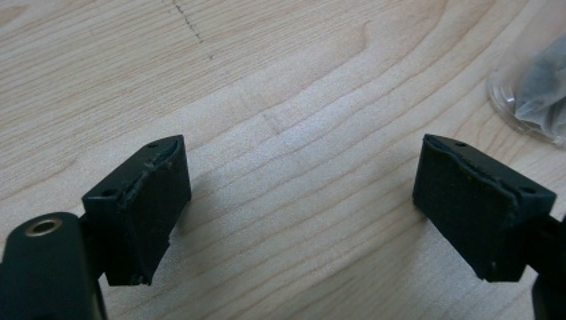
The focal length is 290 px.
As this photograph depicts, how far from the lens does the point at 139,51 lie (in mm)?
127

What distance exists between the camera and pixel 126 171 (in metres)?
0.07

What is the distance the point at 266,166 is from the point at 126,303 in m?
0.06

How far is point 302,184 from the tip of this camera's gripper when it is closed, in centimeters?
1.1

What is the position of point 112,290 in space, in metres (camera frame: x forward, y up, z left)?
(0.088, -0.040, 0.052)

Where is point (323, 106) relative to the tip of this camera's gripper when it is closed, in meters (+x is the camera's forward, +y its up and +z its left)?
(0.005, 0.024, -0.006)

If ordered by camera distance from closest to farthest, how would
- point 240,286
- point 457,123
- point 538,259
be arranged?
point 538,259
point 240,286
point 457,123

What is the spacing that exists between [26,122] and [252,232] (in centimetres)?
9.9

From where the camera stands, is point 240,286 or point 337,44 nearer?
point 240,286

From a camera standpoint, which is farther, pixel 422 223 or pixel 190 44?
pixel 190 44

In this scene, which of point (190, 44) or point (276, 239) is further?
point (190, 44)

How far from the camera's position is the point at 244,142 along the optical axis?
0.360 ft

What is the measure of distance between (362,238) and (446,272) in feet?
0.09

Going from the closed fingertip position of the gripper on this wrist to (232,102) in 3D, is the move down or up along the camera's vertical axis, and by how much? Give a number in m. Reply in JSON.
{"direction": "up", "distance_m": 0.025}

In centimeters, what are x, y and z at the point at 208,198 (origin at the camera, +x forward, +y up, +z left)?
(10.1, -1.3, 2.6)

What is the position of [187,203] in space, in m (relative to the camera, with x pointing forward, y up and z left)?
(0.099, -0.015, 0.033)

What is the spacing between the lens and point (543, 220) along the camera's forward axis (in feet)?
0.20

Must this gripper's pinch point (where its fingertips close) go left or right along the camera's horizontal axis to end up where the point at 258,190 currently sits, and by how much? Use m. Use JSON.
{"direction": "left", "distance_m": 0.019}

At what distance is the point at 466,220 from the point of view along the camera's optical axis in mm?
72

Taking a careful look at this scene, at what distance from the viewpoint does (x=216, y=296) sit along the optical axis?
3.46 inches

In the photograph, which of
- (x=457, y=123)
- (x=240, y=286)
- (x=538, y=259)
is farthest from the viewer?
(x=457, y=123)

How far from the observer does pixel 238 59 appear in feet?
0.41

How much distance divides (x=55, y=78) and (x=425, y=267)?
0.16m

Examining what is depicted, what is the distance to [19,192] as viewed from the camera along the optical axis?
10.0 centimetres

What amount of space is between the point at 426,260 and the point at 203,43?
0.406 ft

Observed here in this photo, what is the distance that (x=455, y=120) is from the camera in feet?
0.38

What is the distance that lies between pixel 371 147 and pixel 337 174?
0.70 inches
